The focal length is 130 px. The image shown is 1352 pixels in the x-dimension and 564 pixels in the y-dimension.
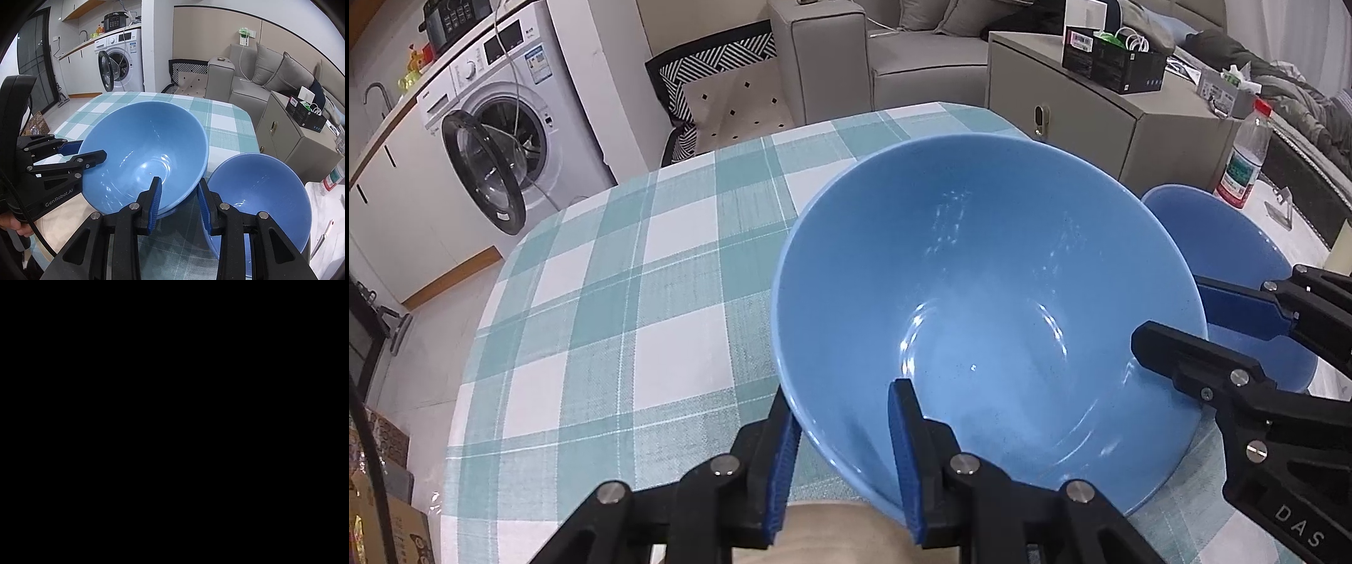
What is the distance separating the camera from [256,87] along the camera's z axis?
0.953 m

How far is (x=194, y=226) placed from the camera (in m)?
0.179

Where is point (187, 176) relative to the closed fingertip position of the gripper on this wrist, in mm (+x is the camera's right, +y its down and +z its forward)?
(10, -2, 34)

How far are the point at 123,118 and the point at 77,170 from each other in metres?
0.115

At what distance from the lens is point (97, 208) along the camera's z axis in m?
0.103

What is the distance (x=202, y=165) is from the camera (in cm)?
12.4

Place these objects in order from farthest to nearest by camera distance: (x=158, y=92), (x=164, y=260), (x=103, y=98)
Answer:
(x=158, y=92)
(x=103, y=98)
(x=164, y=260)

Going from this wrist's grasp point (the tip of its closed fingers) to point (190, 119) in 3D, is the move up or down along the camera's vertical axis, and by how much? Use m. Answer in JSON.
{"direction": "up", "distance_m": 0.075}

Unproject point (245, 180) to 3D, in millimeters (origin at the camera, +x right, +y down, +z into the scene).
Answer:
(102, 49, 181)

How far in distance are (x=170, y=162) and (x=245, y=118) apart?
0.328 meters

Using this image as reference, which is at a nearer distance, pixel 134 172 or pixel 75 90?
pixel 134 172

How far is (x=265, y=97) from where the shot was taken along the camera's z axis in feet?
2.669

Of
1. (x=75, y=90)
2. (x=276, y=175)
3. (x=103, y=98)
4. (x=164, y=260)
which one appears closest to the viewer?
(x=164, y=260)

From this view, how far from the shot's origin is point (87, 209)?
175 mm

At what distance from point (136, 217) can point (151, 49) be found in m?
1.311

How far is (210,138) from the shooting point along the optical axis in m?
0.319

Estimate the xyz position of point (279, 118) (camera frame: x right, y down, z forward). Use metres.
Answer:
(0.472, -0.145, 0.471)

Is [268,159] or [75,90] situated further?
[75,90]

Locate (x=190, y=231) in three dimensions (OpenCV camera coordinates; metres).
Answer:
(0.019, 0.127, 0.173)

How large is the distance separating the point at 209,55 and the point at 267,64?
0.699 meters

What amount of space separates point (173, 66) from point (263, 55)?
1098 millimetres

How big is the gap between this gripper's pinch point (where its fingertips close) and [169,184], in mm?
57

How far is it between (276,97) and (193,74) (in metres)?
1.250

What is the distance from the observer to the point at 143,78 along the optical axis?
1.193 metres

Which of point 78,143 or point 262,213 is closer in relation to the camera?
point 262,213

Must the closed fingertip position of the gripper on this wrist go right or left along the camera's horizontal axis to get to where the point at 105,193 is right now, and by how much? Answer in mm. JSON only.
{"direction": "left", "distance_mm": 94}

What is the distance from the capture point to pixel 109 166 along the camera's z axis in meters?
0.181
